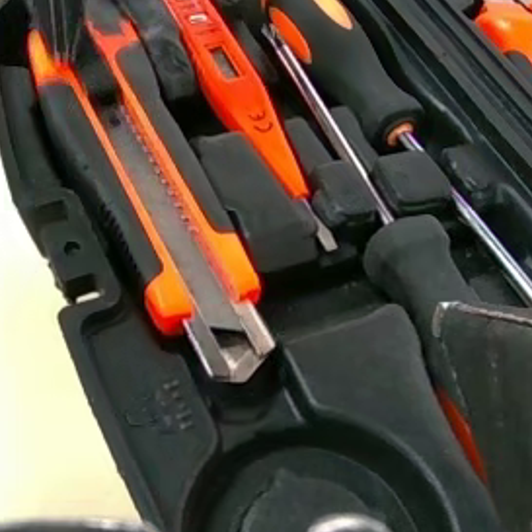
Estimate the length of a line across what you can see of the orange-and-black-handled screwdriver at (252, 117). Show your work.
Physical span: about 1.5 cm
Endpoints: (230, 128), (274, 107)
Span in pixels = sqrt((274 - 230)^2 + (128 - 107)^2) = 49 px
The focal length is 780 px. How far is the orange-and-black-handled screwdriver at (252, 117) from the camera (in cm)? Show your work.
Distance from the camera = focal length * physical span / span in pixels = 780 * 1.5 / 49 = 23.9 cm
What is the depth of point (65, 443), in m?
0.197
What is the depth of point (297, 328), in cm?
20.7
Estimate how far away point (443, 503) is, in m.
0.168
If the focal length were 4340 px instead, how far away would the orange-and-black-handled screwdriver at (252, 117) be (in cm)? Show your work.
Distance from the camera = focal length * physical span / span in pixels = 4340 * 1.5 / 49 = 132.9 cm
